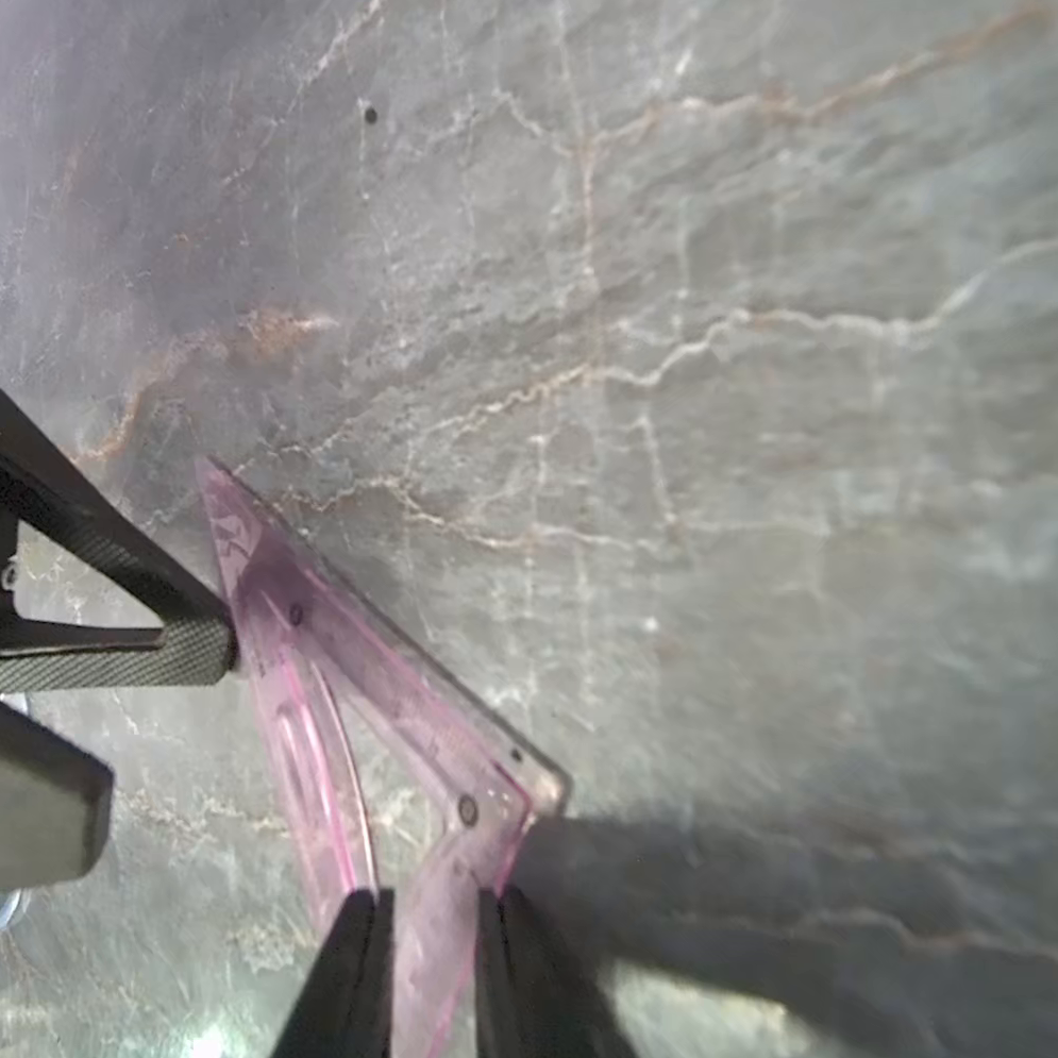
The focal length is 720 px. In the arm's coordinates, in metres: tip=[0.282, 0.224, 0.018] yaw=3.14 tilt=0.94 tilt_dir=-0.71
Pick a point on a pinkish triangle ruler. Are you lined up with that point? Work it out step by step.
Pinkish triangle ruler: pixel (320, 650)
Where the gripper would land, going straight down: (476, 916)
Error right in the image ≈ -0.041 m
Error up in the image ≈ 0.033 m
Image right, in the arm's axes = (cos(yaw), sin(yaw)) = (cos(3.14), sin(3.14)) = (-1.000, 0.002)
Image up, in the arm's axes = (-sin(yaw), cos(yaw)) = (-0.002, -1.000)
Move = error right × image right + error up × image up = -0.041 × (-1.000, 0.002) + 0.033 × (-0.002, -1.000) = (0.041, -0.033) m
Target = tip + move = (0.282, 0.224) + (0.041, -0.033) = (0.323, 0.191) m
Length of the move = √(0.041² + (-0.033)²) = 0.053 m
Lined up (within 0.02 m)? 0.053 ≥ 0.02, so no
